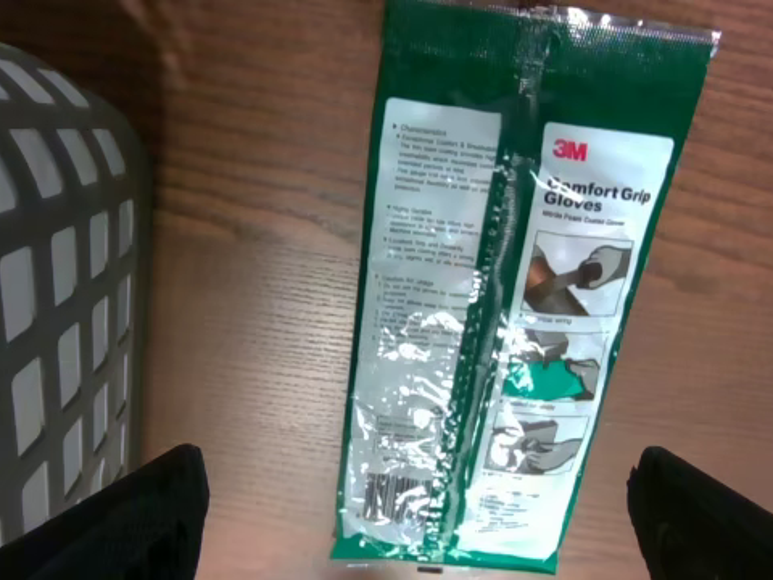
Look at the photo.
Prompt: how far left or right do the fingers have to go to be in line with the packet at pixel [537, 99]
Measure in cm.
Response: 5.4 cm to the right

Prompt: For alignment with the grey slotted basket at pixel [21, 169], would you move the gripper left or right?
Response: Left

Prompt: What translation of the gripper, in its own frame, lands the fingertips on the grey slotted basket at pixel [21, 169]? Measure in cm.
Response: 10.1 cm to the left, 4.1 cm up, 6.4 cm forward

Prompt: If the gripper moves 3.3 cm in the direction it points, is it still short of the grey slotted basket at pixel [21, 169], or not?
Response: Yes

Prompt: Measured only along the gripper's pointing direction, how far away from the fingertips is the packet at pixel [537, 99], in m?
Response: Around 0.168 m

